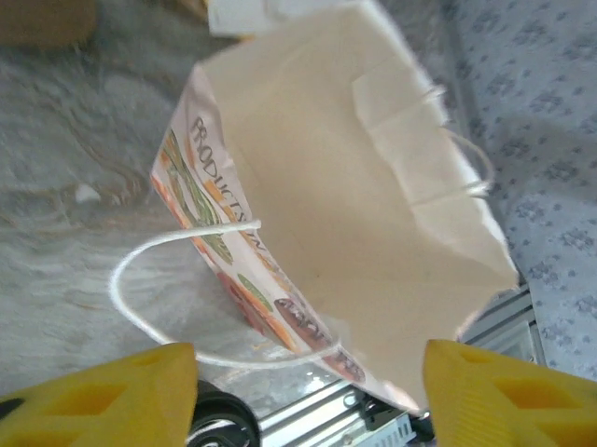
the spot at <549, 46> depth from viewpoint ... 57.1 cm
closer one (the spot at <91, 173>, the spot at <578, 332>) ... The spot at <91, 173>
farther target (the spot at <147, 160>, the spot at <535, 160>) ... The spot at <535, 160>
the spot at <549, 46> distance from the spot at <578, 332> ... 47.9 cm
depth at the spot at <495, 158> ... 69.0 cm
3D dist the spot at <535, 160> to the spot at <91, 173> ... 67.2 cm
camera-to-spot at <47, 414> distance ... 6.0 cm
